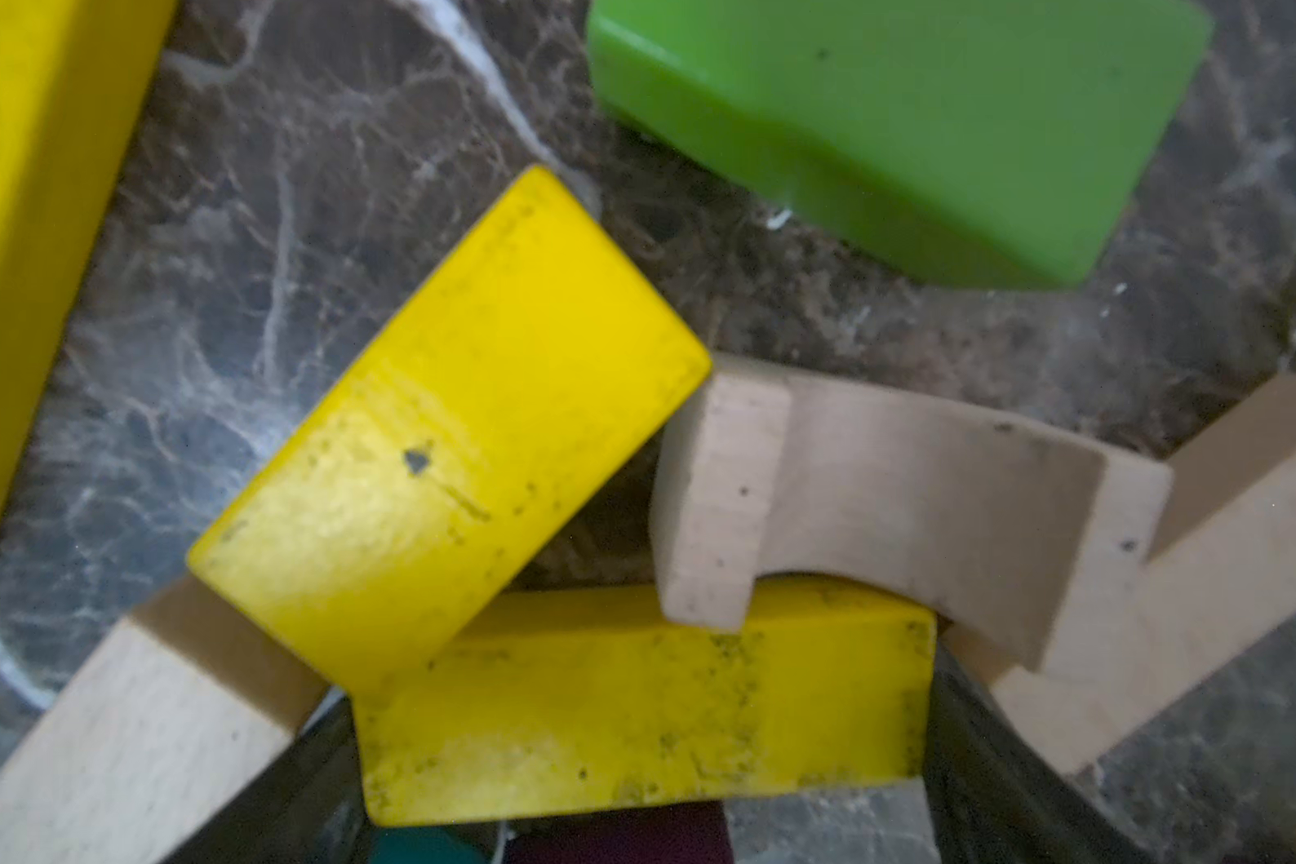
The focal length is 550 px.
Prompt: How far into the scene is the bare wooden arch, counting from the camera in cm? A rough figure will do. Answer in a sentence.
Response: The distance between the lens and the bare wooden arch is 8cm.

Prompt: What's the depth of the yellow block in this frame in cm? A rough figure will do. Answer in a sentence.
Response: The yellow block lies at roughly 8cm from the camera.

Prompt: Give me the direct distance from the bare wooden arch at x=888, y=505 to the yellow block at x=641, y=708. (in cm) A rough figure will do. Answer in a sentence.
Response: Measured point to point, the bare wooden arch and the yellow block are 5cm apart.

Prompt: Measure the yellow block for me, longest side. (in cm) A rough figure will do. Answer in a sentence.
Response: The length of the yellow block is about 9cm.

